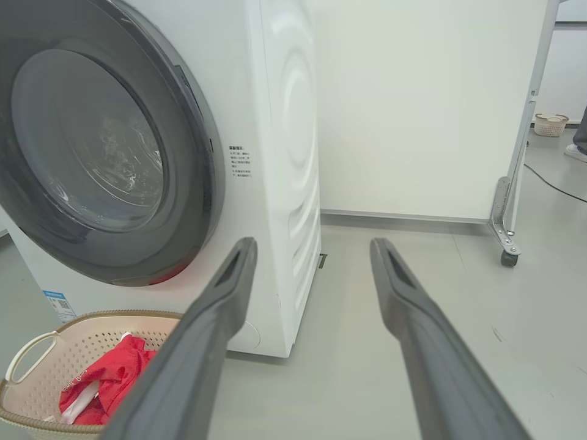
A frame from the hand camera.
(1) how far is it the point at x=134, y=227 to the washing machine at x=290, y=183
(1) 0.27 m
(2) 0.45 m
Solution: 1
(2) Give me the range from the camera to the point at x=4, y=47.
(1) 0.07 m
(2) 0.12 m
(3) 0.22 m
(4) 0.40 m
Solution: 4
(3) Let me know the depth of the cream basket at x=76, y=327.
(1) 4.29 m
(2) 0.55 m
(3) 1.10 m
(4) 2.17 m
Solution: 2
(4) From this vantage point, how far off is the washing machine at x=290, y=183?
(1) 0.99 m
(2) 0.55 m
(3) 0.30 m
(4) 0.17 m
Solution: 2
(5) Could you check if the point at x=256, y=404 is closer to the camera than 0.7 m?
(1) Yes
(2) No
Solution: 1
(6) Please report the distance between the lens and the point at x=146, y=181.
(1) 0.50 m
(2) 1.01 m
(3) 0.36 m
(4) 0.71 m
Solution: 1
